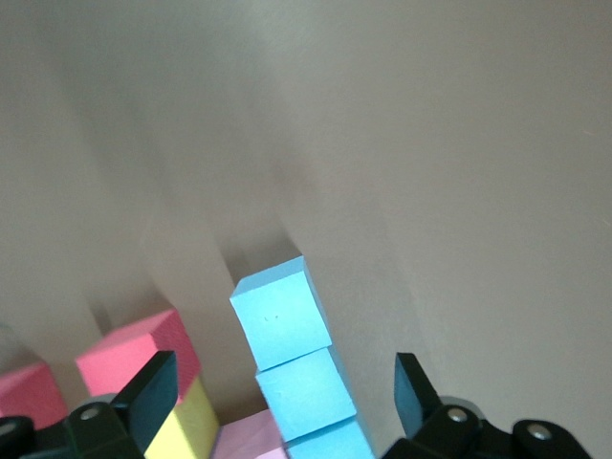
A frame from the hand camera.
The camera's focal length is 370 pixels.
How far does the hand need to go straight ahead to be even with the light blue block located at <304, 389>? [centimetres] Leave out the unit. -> 9.9
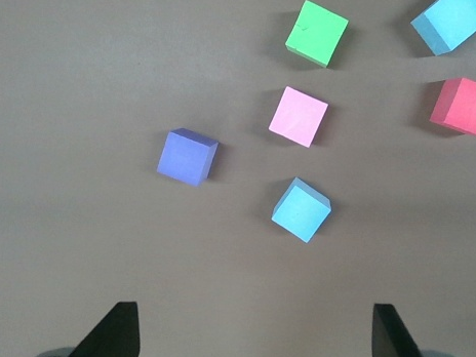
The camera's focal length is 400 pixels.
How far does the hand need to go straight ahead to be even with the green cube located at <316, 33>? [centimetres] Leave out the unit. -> 35.5
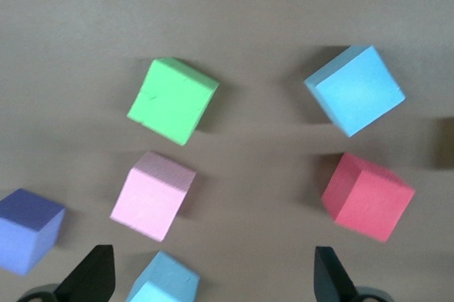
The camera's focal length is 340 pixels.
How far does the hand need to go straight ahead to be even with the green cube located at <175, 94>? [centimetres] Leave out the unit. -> 15.6
